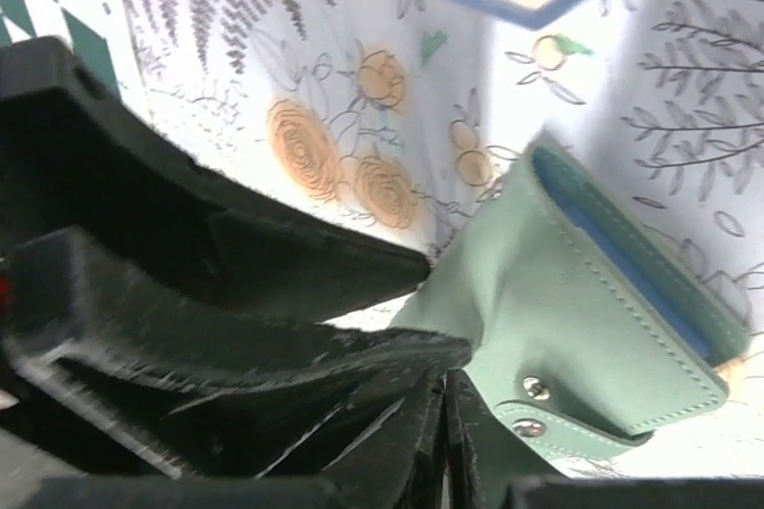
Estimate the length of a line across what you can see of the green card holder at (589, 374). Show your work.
Real span ≈ 7.9 cm
Edges: (465, 226), (681, 418)
Span in pixels = √((681 − 465)² + (418 − 226)²) = 289 px
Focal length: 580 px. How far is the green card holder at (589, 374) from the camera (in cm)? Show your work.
Depth = focal length × real span ÷ span in pixels = 580 × 7.9 ÷ 289 = 15.9 cm
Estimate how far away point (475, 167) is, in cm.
16.7
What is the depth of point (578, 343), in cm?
15.9
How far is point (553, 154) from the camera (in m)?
0.148
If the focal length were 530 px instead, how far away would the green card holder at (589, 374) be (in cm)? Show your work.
Depth = focal length × real span ÷ span in pixels = 530 × 7.9 ÷ 289 = 14.5 cm
